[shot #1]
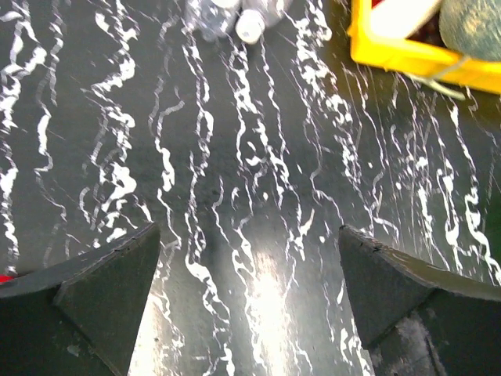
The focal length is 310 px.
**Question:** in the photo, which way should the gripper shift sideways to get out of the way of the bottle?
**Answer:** Right

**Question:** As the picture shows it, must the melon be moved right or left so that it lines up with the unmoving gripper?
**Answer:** Left

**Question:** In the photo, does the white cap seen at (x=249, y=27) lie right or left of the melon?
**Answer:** Left

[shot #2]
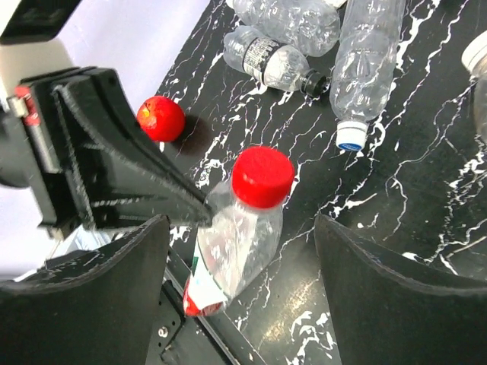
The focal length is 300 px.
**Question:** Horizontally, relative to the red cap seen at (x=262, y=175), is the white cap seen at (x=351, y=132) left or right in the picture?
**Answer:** Right

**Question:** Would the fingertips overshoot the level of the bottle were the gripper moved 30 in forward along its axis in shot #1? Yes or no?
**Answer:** Yes

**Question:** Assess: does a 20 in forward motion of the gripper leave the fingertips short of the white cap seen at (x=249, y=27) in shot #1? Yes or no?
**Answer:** No

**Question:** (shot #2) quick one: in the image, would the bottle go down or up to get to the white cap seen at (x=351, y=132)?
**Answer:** Up

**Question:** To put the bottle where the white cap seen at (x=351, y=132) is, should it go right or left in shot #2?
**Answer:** Right

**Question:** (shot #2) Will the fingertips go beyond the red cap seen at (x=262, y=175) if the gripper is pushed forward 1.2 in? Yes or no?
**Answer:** Yes

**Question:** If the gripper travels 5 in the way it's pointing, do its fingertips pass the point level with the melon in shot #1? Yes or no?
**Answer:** No

